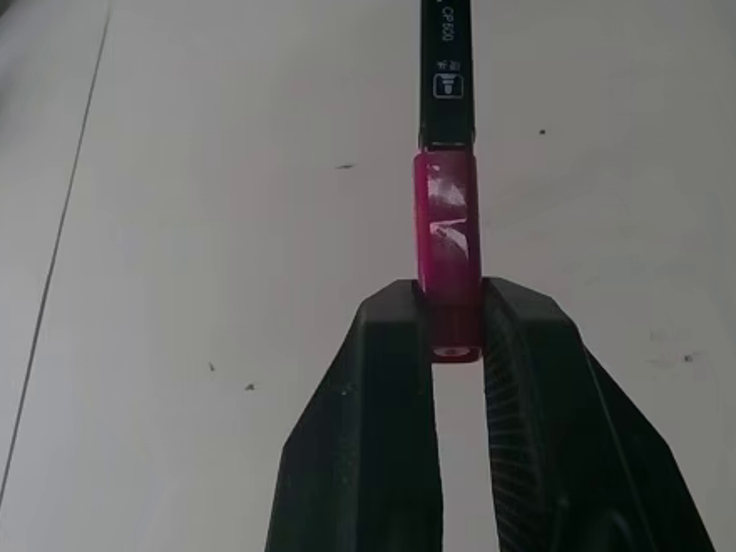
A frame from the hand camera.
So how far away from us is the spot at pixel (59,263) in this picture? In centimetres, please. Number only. 28.9
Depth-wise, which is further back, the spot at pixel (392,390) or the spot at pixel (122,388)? spot at pixel (122,388)
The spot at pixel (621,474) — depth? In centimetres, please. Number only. 6.2
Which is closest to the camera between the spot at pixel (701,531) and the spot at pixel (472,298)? spot at pixel (701,531)
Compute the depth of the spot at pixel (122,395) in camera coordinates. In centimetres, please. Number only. 22.9
